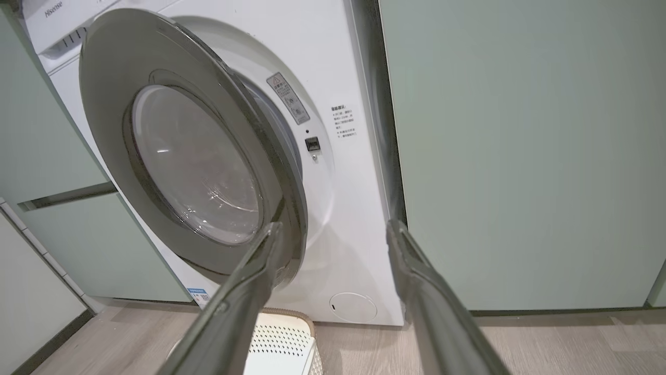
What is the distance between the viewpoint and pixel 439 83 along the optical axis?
33.4 centimetres

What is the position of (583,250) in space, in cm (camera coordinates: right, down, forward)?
(42.0, 10.4, 40.3)

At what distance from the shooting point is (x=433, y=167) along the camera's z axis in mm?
390

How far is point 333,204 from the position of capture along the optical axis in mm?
454

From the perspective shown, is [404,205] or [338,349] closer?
[404,205]

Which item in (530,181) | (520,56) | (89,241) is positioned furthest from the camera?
(89,241)

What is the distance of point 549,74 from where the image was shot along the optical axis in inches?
11.95

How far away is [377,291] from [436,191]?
26.6cm

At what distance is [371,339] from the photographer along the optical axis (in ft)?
1.963

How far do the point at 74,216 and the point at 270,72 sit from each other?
2.481 feet

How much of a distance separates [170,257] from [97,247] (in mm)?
300

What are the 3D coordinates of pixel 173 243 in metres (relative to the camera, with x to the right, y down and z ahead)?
(-0.359, 0.127, 0.568)

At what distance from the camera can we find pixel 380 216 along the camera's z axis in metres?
0.446

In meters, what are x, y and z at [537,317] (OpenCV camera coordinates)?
(0.466, 0.295, 0.552)

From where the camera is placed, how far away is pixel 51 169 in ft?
1.990

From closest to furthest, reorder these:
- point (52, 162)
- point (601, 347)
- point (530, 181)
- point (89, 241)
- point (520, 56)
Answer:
point (520, 56) → point (530, 181) → point (601, 347) → point (52, 162) → point (89, 241)

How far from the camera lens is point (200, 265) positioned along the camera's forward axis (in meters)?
0.562

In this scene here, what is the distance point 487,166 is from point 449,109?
0.106 meters

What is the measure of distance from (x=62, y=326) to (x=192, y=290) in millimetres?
691

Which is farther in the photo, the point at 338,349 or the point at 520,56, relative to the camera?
the point at 338,349

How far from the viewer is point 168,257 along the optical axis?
0.660 m

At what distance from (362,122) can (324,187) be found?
0.142 meters

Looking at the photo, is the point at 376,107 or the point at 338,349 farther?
the point at 338,349
